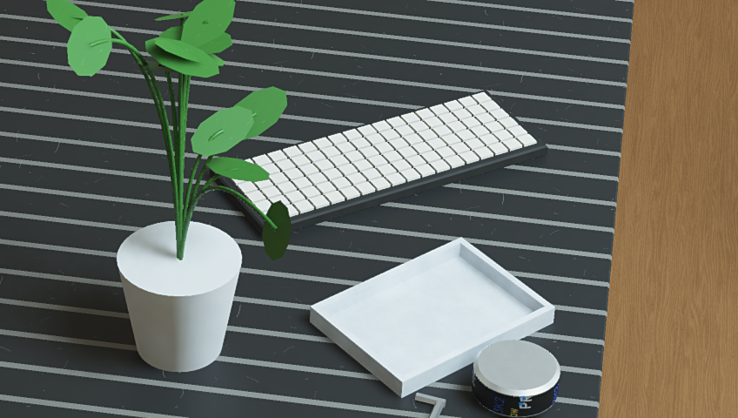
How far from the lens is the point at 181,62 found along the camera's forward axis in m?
2.17

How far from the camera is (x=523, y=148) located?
2707 millimetres

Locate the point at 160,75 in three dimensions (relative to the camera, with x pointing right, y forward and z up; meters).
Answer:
(-0.243, 2.820, 0.155)

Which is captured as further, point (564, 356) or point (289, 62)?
point (289, 62)

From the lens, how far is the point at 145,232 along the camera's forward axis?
238.9 cm

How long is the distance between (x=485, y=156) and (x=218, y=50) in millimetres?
578

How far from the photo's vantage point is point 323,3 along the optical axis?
2966mm

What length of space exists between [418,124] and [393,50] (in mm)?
184

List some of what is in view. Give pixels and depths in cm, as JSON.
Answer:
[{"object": "tray", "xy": [430, 315], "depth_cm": 247.4}, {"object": "can", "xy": [515, 378], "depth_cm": 234.9}]

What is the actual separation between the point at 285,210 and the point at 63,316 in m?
0.41

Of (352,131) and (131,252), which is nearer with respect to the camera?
(131,252)

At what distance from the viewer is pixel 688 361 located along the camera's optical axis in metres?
3.85

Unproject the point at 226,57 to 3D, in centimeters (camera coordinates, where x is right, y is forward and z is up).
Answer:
(-16.8, 285.8, 17.9)

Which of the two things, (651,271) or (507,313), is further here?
(651,271)

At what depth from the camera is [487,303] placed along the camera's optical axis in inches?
98.21

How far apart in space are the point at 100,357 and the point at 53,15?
387 millimetres

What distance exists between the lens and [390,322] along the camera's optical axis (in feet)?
8.08

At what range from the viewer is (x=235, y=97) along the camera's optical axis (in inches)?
109.78
